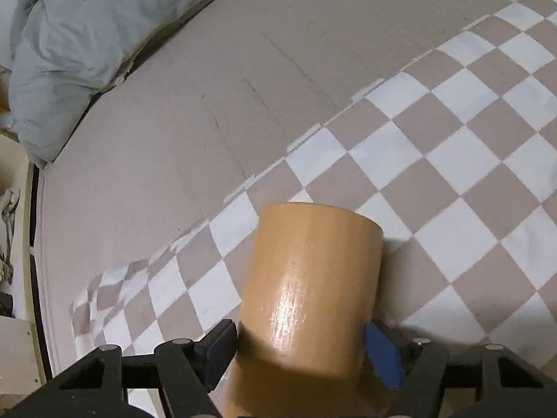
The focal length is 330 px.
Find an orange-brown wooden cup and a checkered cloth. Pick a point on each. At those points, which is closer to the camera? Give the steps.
Orange-brown wooden cup: at (311, 284), depth ≈ 14.7 cm
Checkered cloth: at (503, 172), depth ≈ 18.4 cm
Comparison: 14.7 < 18.4
Closer: orange-brown wooden cup
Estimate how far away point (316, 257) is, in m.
0.149
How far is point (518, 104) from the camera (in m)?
0.188
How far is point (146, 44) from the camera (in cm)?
53.5
